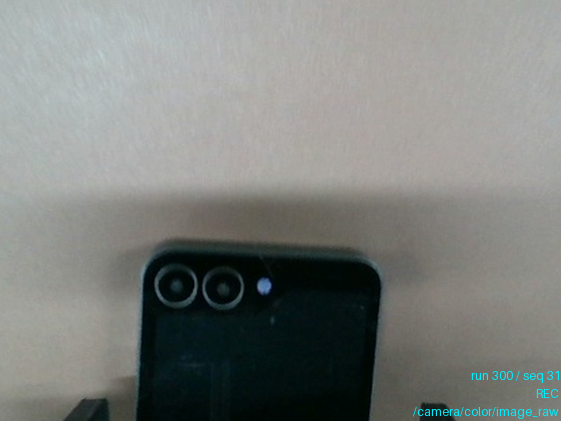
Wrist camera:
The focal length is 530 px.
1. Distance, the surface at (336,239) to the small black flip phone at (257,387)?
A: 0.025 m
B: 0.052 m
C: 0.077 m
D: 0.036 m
B
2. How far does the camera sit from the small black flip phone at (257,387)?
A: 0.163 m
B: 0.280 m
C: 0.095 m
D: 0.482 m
A
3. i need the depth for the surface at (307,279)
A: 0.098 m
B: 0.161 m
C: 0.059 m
B
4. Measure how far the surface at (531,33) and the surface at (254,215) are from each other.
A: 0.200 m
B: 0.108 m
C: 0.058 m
B
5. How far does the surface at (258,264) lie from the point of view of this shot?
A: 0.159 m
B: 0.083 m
A
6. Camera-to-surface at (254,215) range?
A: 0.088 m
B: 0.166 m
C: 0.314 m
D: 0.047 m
B
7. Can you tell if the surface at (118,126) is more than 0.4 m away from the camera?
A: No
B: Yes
A
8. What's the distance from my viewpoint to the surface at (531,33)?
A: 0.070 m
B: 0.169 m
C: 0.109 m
B
